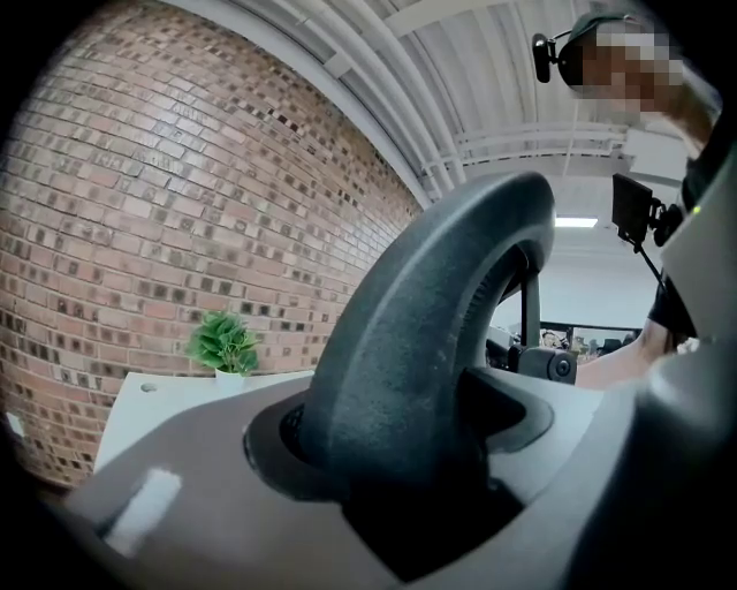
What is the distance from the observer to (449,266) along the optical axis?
83mm

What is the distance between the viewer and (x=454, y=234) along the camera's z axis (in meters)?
0.084

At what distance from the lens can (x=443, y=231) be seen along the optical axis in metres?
0.084

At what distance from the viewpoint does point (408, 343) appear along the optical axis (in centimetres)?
8.0

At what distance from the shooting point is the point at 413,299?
0.269 feet

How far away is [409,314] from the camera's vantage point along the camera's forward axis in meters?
0.081

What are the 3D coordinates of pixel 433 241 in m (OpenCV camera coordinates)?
(0.032, -0.024, 0.085)

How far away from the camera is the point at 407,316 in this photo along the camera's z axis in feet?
0.266

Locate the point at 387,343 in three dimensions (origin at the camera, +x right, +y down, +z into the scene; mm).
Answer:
(8, 26, 80)

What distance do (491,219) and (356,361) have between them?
10.6 cm

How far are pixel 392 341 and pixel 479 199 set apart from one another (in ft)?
0.298

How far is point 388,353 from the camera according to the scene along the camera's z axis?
7.9 cm

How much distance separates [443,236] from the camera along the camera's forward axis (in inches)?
3.31

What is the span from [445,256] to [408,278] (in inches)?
0.88

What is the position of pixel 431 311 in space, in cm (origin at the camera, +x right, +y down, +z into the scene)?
(3.0, 1.1, 8.2)
